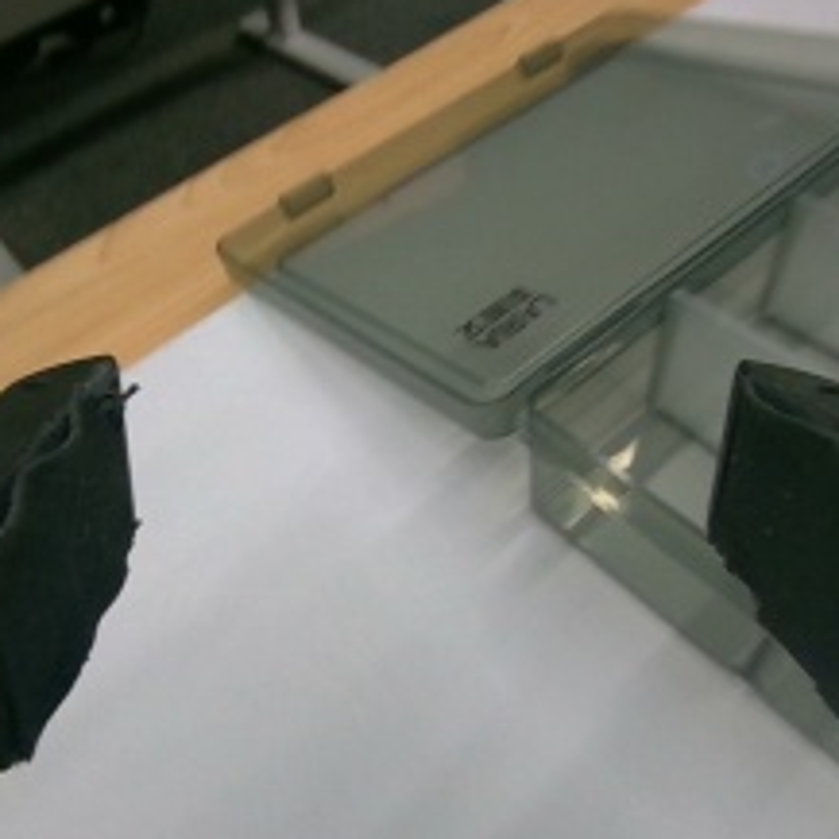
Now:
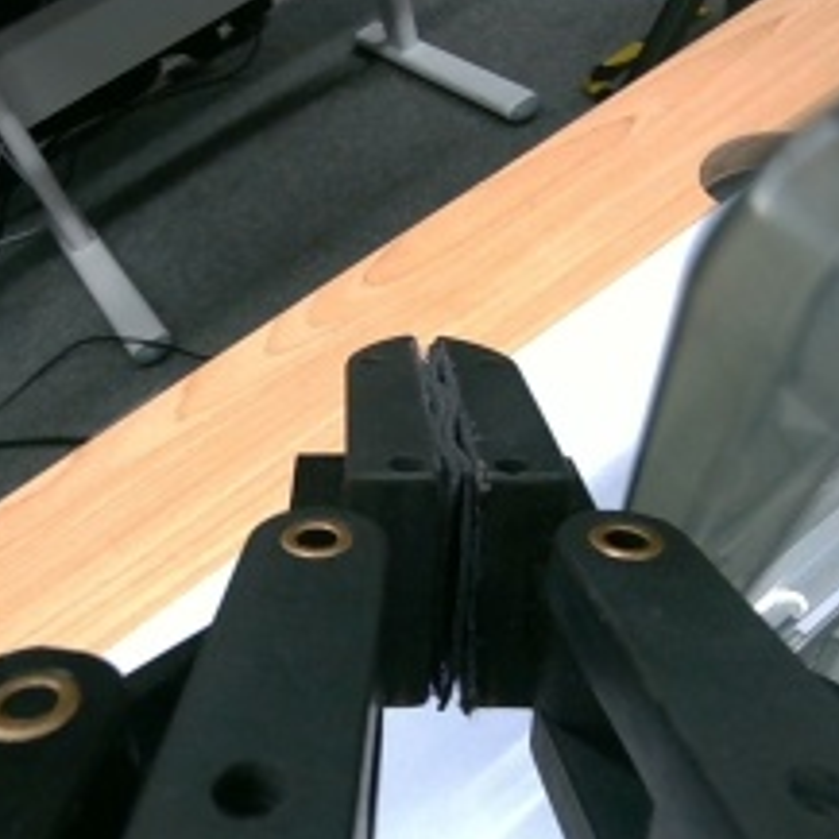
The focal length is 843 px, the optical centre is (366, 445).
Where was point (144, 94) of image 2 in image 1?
[23, 72]
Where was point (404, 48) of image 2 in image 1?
[287, 37]
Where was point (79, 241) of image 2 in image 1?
out of view
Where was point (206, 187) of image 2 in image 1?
[89, 164]
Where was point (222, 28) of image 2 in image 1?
[104, 13]
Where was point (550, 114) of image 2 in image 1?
hidden
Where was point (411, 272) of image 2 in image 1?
[314, 144]
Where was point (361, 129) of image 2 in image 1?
[246, 113]
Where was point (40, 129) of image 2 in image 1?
out of view
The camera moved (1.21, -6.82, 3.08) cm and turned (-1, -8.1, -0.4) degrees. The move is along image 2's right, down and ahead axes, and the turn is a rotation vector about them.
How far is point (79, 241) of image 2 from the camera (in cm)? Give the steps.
In image 1: out of view, so can't triangulate
Depth ≈ 149.5 cm
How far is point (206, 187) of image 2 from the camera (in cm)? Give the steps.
In image 1: (89, 164)
Lens distortion: small
Corrected for the turn = (89, 164) rotated by (1, 8.1, 0.4) degrees = (217, 156)
Parallax in y = 156 - 187 = -31 px
Pixels from centre = 156 - 445 = -289 px
Depth = (focal length * move down - pixels from centre * move ahead) / parallax = (843 * (-6.82) - (-289) * 3.08) / (-31) = (-5749.26 - (-890.12)) / (-31) = -4859.14 / (-31) = 156.7 cm
